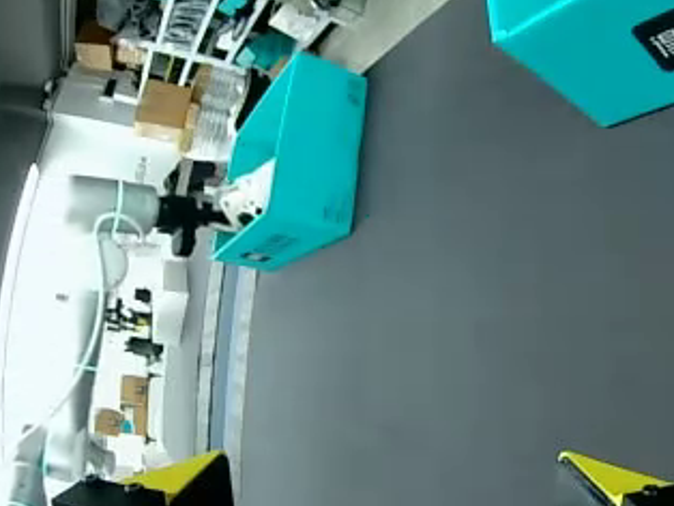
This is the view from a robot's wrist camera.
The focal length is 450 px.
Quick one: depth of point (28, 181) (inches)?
162
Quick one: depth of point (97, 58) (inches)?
162
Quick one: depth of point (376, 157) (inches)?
26
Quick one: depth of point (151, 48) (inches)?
145
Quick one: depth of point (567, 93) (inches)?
12
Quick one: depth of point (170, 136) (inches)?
113
